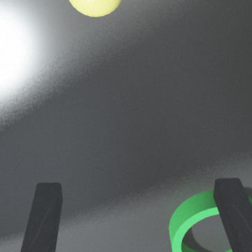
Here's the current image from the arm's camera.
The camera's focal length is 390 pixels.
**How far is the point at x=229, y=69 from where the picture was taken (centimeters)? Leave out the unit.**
31.3

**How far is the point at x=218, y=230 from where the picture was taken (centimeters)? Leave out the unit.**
39.7

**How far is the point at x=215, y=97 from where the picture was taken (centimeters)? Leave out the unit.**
32.5

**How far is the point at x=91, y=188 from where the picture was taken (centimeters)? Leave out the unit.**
36.7

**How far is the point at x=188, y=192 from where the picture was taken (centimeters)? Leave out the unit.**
37.2

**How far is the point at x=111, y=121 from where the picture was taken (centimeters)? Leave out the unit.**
33.3

